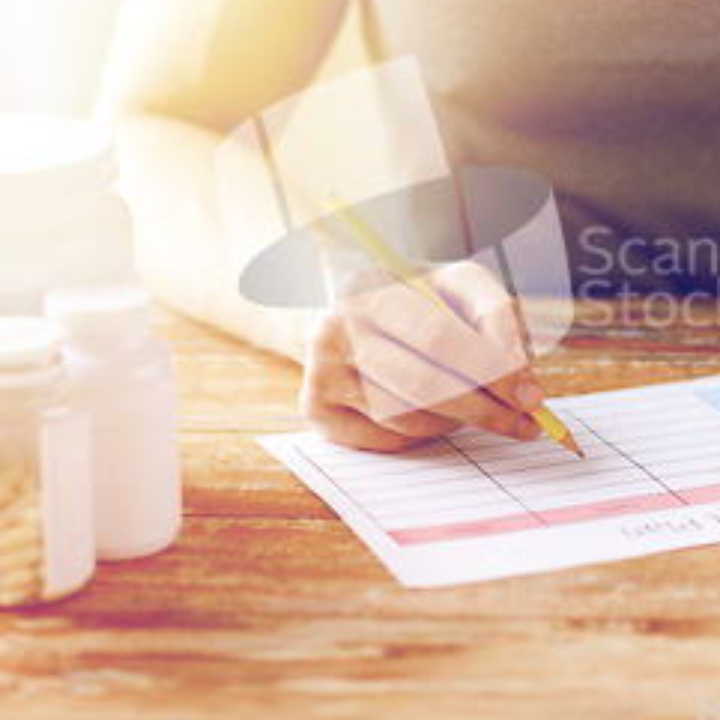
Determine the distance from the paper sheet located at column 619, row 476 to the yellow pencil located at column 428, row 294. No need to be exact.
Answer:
~11 cm
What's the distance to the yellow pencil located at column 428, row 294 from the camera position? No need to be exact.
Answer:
~89 cm
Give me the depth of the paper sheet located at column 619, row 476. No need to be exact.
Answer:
~88 cm
